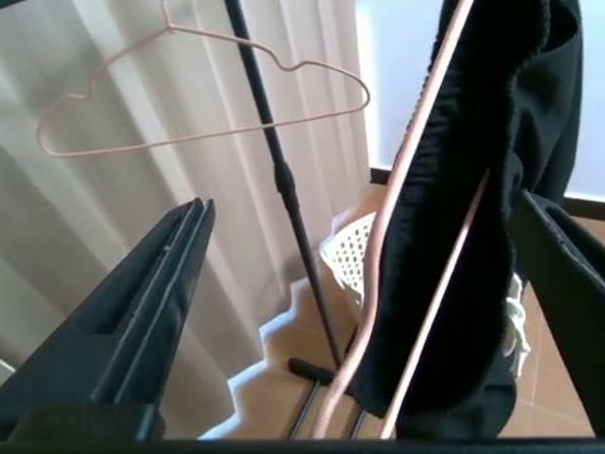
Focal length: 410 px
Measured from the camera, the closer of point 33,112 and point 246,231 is point 33,112.
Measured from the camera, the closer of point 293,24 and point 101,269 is point 101,269.
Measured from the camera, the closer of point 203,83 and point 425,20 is point 203,83.
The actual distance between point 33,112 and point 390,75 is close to 125.3 centimetres.
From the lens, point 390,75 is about 157.3 centimetres away.
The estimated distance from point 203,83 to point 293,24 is 39.7 centimetres.
